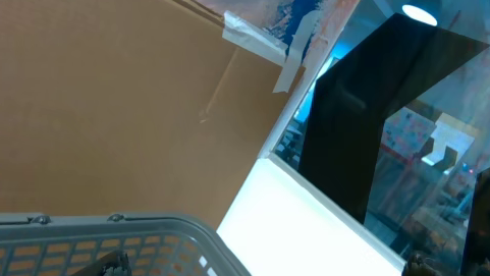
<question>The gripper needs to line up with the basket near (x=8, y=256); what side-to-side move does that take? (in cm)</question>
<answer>left by 31.1</answer>
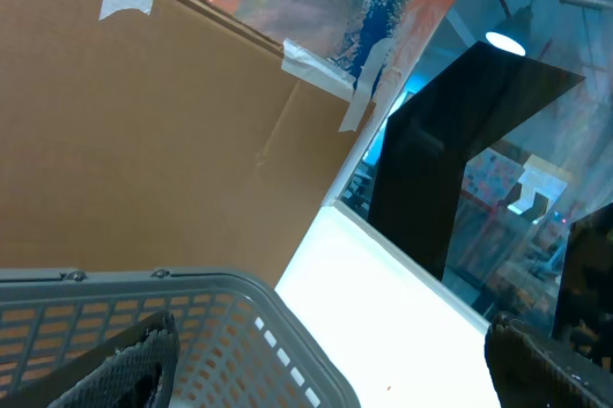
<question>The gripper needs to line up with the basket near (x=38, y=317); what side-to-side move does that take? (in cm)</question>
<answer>left by 31.1</answer>
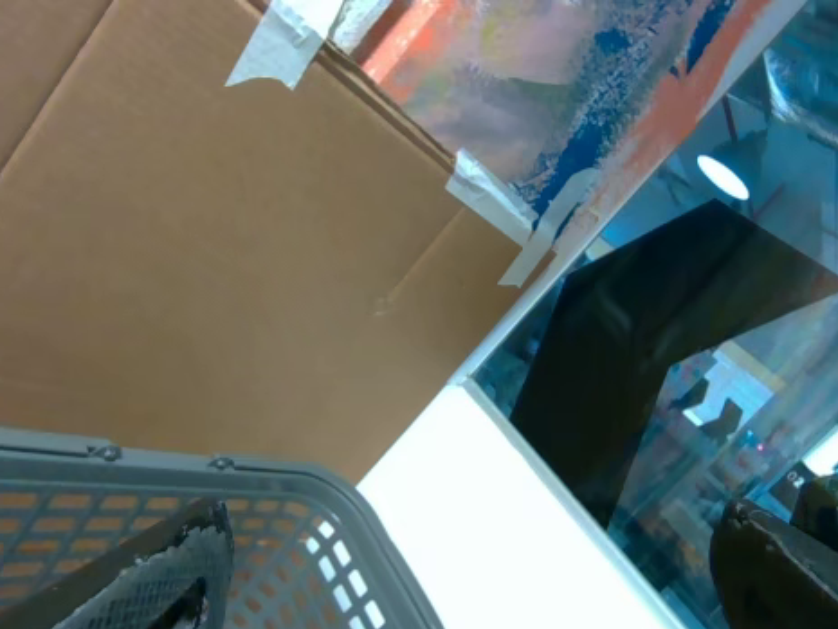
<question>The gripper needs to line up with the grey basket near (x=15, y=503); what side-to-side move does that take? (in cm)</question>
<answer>left by 30.6</answer>
